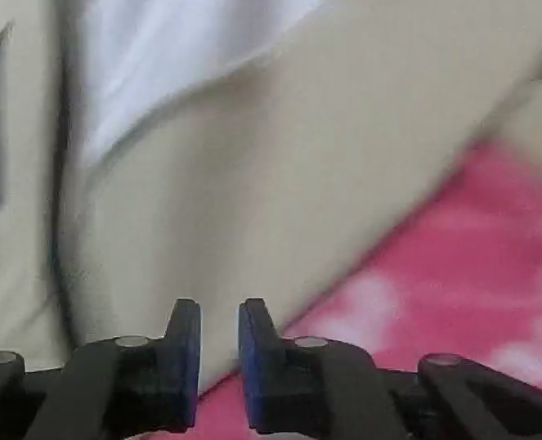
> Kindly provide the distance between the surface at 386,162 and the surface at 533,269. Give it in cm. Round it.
6 cm or so.
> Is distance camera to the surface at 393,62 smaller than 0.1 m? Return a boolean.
False
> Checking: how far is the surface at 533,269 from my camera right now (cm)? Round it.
I'd say 18 cm.
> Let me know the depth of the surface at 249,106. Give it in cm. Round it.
Roughly 23 cm.
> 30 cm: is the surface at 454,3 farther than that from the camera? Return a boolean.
False
